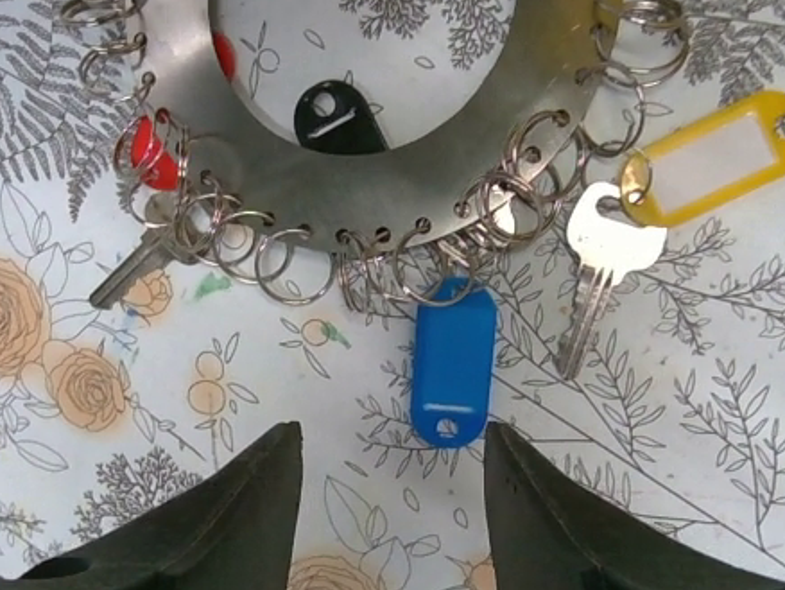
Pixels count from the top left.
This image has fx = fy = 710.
If the left side of the image is trimmed away right up to the gripper, is the yellow tag at (757, 140) removed?
Answer:
No
Which sits closer to the frame's right border: the blue tag at (454, 359) or the yellow tag at (757, 140)?
Answer:
The yellow tag
